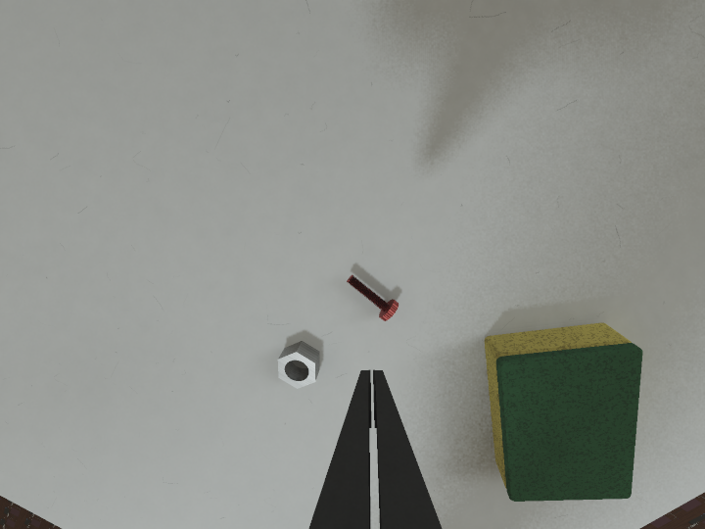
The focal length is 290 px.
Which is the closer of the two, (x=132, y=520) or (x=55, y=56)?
(x=55, y=56)

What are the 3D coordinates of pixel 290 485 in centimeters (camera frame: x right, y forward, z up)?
(-5.3, 25.1, -18.9)

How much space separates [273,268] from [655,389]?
0.837 feet

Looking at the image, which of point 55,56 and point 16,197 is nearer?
point 55,56

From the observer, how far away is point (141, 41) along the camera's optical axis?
158 millimetres

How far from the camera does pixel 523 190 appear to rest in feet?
0.523

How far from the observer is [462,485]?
0.751 feet

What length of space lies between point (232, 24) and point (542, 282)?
0.221 meters

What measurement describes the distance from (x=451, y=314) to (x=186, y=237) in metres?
0.178

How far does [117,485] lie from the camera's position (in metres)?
0.278

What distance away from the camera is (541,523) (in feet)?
0.760

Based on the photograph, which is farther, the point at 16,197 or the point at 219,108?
the point at 16,197

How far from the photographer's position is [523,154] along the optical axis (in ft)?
0.505

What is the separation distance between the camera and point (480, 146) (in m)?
0.155

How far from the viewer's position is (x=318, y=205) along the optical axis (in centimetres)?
17.4

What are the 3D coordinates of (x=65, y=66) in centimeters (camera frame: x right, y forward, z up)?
(-16.3, 16.7, 11.3)

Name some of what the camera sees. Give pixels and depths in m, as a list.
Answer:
- nut (295, 371): 0.207 m
- bolt (385, 306): 0.179 m
- sponge (564, 411): 0.166 m

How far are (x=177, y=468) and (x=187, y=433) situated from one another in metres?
0.046
